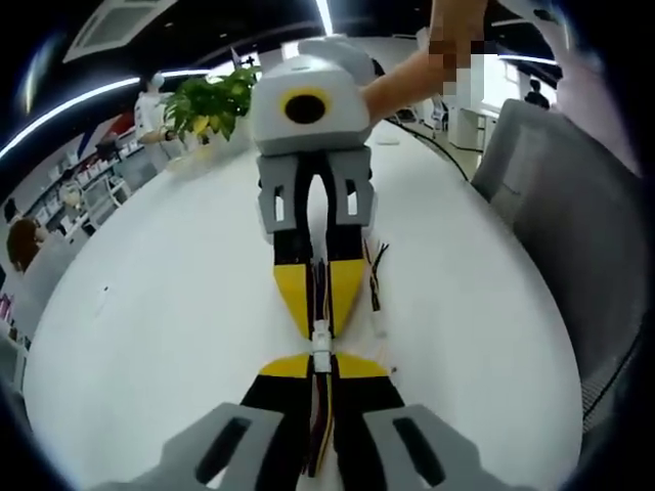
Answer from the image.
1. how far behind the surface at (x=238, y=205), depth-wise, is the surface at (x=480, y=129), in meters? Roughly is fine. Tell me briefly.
2.25 metres, approximately.
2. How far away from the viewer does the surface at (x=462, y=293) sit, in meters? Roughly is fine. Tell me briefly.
Roughly 0.15 metres from the viewpoint.
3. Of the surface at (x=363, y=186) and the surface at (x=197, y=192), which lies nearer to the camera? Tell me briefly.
I'd say the surface at (x=363, y=186).
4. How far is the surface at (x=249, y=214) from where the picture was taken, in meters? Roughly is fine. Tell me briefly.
I'd estimate 0.29 metres.
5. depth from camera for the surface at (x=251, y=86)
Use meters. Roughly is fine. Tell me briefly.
0.47 metres or so.
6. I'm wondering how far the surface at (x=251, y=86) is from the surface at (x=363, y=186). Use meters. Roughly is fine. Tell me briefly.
Just about 0.62 metres.
